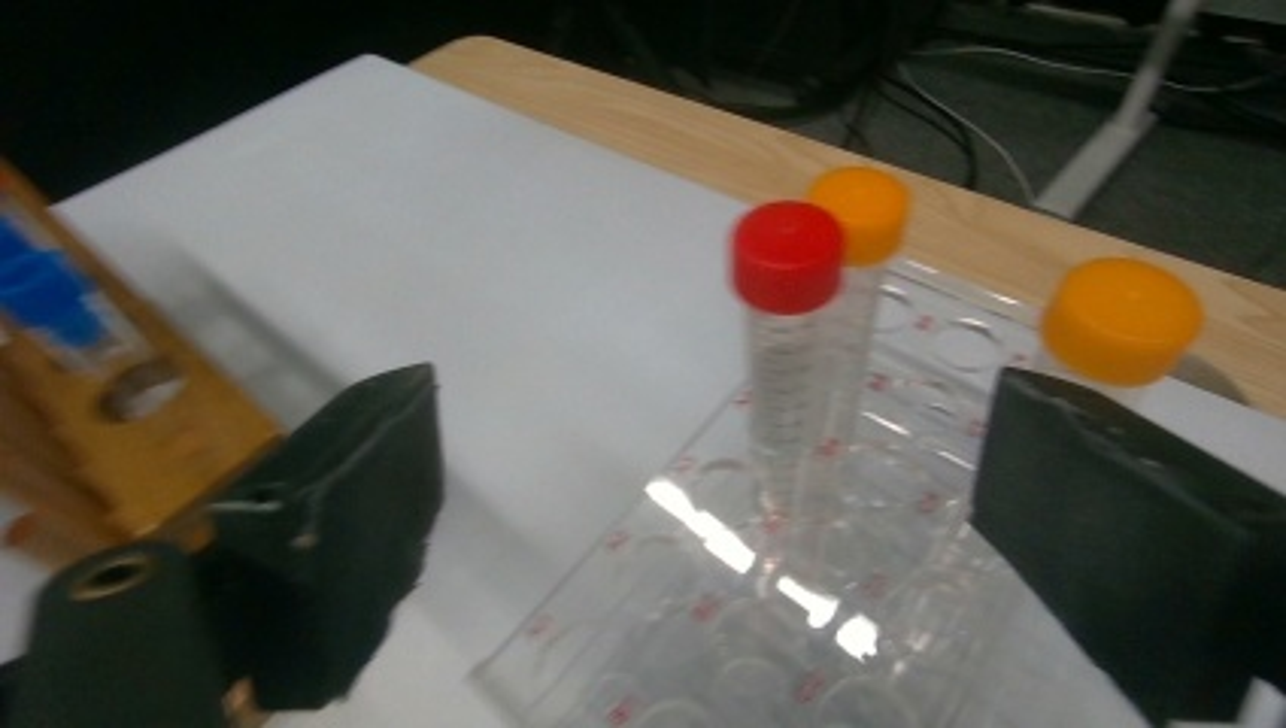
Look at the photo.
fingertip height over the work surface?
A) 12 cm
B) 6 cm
A)
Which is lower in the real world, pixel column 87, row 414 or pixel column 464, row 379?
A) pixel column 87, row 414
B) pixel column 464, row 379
B)
